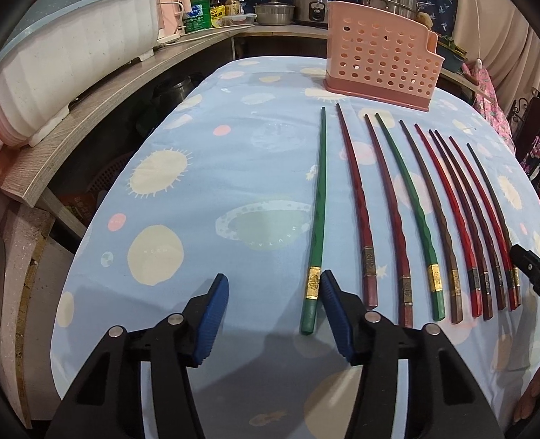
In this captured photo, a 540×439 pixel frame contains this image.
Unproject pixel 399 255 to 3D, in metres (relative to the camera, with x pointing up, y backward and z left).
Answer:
(-0.025, -0.126, -0.088)

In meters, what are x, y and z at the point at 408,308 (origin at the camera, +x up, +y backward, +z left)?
(-0.055, -0.105, -0.086)

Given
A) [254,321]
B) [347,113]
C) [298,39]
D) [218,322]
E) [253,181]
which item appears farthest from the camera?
[298,39]

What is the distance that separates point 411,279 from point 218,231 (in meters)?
0.136

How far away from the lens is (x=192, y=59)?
19.78 inches

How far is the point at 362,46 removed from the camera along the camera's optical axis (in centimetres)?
19.9

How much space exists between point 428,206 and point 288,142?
14.1 centimetres

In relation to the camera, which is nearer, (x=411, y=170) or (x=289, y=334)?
(x=289, y=334)

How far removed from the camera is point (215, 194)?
0.537 ft

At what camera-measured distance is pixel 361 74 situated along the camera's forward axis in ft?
0.772

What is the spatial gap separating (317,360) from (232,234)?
0.096 m

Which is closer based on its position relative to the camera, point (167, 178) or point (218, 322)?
point (218, 322)

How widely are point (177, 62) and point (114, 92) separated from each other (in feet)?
0.510

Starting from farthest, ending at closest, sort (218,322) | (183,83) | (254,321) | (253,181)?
1. (183,83)
2. (253,181)
3. (254,321)
4. (218,322)

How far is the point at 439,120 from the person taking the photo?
0.239 metres

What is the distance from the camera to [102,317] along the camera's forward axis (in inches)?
4.25

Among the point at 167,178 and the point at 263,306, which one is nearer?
the point at 263,306

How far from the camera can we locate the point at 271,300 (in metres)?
0.118

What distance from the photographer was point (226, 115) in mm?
231

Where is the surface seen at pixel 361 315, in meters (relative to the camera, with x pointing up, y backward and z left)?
(-0.037, -0.073, -0.035)

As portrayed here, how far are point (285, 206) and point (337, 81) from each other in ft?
0.765

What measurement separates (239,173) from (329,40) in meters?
0.249

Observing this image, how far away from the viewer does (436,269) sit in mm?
114
